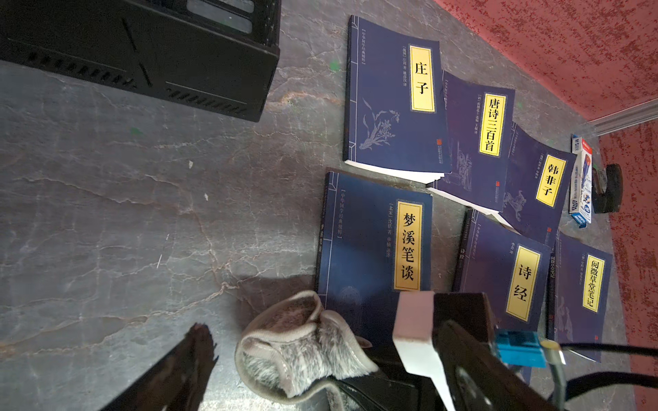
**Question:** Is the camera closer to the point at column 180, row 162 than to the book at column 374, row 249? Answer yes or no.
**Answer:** Yes.

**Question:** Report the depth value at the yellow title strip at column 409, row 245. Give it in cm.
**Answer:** 27.3

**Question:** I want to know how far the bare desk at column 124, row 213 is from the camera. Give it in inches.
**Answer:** 6.9

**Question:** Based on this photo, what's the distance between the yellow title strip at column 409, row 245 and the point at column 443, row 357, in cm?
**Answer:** 18.8

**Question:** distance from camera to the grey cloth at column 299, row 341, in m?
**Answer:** 0.172

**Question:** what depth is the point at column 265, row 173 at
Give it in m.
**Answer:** 0.225

